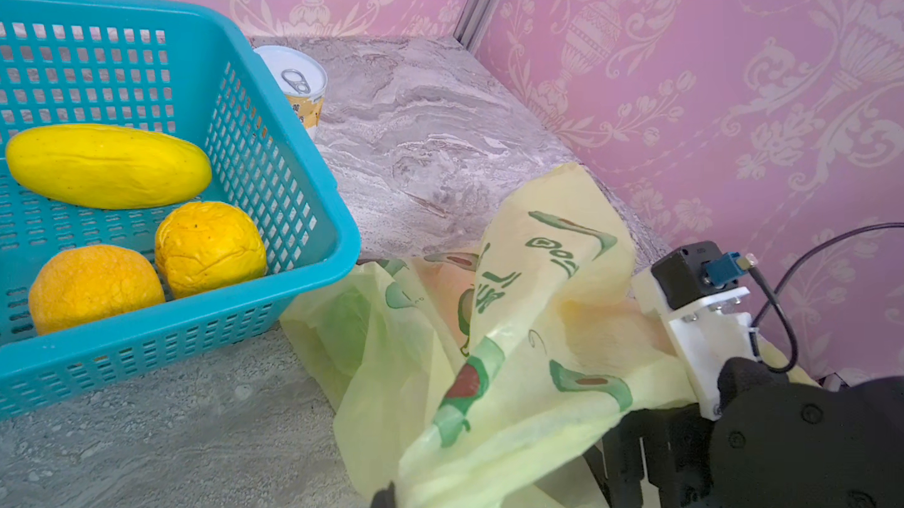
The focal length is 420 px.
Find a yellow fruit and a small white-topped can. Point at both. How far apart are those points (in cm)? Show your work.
Yellow fruit: pixel (96, 165), depth ≈ 28.7 cm
Small white-topped can: pixel (300, 77), depth ≈ 40.8 cm
Offset in the image plane ≈ 15.4 cm
Depth offset = 40.8 - 28.7 = 12.1 cm
Straight-line distance = √(offset in the image plane² + depth offset²) = √(15.4² + 12.1²) = 19.6 cm
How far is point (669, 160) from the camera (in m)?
0.611
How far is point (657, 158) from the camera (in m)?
0.622
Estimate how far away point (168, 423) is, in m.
0.257
